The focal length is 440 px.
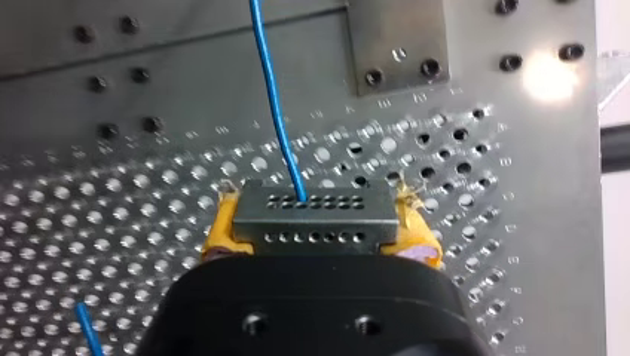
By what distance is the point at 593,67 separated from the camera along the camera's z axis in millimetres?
239

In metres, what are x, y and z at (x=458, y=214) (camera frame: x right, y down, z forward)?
(0.087, 0.019, 0.266)

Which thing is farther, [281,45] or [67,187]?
[67,187]

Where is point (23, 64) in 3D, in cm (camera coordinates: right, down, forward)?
(-18.9, -7.7, 28.9)

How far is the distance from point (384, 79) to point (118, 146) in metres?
0.175

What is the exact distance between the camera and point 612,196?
0.285 metres

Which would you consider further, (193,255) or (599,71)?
(193,255)

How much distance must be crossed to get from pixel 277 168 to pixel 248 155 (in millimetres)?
20

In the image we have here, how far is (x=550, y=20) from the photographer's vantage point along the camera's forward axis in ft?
0.777

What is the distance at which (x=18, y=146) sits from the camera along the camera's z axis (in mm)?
302

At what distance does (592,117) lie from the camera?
0.244 meters

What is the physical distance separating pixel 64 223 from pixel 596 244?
0.340m

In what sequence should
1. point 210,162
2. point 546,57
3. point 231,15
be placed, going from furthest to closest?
1. point 210,162
2. point 231,15
3. point 546,57

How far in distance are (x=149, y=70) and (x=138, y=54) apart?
0.011 m

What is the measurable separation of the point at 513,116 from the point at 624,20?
0.084m

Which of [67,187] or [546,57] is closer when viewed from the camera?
[546,57]

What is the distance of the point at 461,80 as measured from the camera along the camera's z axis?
0.250 m

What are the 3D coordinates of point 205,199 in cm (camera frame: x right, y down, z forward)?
(-7.0, 1.1, 29.0)

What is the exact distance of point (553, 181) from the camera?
25.4 centimetres

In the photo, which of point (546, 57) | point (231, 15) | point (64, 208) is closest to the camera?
point (546, 57)

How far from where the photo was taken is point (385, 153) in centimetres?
26.5

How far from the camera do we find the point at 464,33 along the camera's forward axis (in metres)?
0.244

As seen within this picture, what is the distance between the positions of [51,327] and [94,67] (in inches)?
7.64
